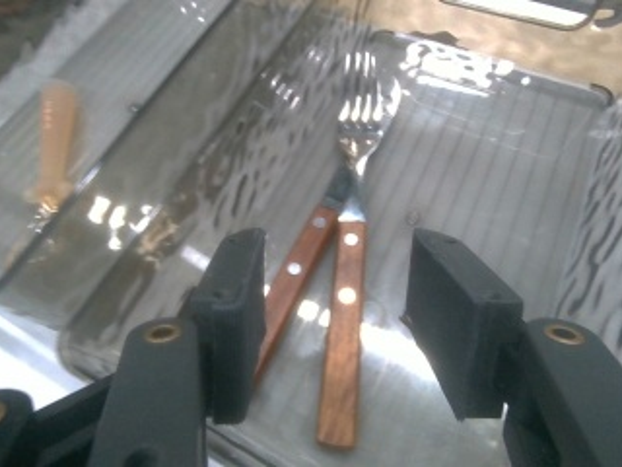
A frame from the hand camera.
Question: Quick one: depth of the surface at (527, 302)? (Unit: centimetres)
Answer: I'd say 20.0cm.

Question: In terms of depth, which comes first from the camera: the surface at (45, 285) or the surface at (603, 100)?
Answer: Closer: the surface at (45, 285)

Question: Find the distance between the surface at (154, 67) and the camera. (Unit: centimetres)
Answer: The surface at (154, 67) sits about 27.9cm away.

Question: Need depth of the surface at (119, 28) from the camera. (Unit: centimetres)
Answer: Roughly 29.9cm from the viewpoint.

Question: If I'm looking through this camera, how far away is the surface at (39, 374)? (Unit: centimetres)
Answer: Depth: 19.4cm.

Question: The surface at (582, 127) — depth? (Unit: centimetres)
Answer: Roughly 24.3cm.

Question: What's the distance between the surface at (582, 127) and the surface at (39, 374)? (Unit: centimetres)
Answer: It comes to 31.3cm.

